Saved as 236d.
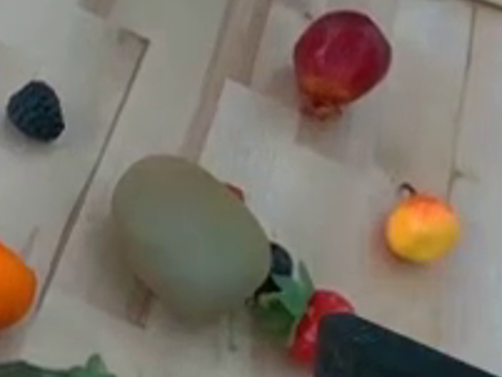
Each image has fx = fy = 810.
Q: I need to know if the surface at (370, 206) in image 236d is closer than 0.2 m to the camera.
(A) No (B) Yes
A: A
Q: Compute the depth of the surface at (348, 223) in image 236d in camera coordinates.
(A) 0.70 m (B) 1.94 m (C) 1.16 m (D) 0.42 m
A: D
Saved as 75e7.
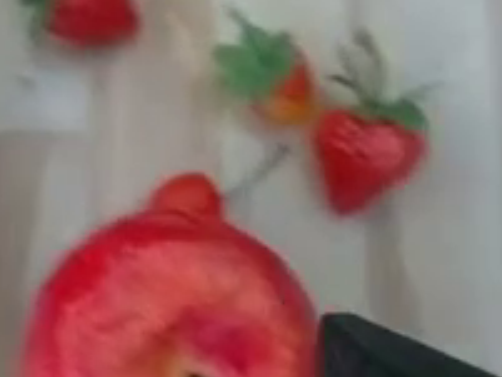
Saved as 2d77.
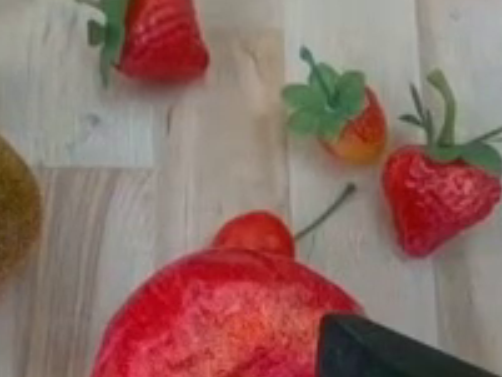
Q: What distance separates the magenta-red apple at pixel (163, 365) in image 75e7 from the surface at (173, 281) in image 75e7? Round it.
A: 0.02 m
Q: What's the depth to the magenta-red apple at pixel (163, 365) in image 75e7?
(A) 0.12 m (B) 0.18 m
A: B
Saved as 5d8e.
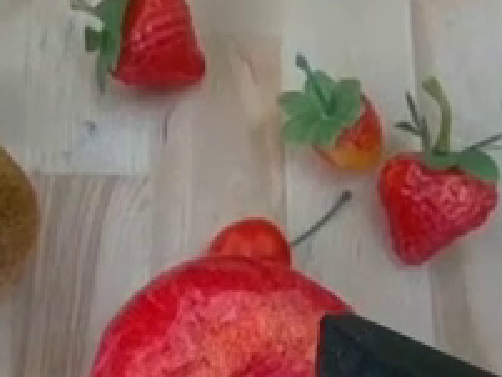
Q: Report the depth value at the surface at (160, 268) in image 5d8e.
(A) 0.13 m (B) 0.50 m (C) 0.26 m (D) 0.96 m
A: C
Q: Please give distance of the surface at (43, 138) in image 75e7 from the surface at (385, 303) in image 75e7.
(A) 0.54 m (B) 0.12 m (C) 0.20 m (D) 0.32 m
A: B
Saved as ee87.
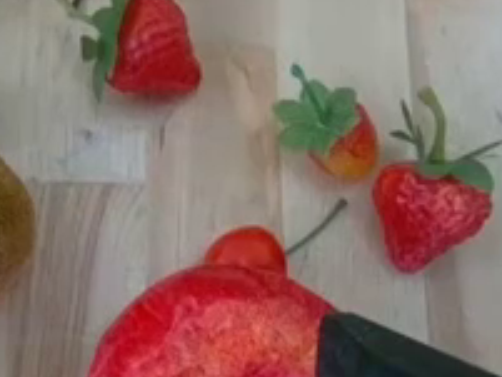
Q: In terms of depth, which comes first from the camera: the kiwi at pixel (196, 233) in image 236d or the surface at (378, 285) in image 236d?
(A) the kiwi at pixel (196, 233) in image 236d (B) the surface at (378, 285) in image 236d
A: A
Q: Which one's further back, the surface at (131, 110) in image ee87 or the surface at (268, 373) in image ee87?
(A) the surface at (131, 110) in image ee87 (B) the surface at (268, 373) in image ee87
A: A
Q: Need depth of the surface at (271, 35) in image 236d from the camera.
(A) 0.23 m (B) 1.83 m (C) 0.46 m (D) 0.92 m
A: C
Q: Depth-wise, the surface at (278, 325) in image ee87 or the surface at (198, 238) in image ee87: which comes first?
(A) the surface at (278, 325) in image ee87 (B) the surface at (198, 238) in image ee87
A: A
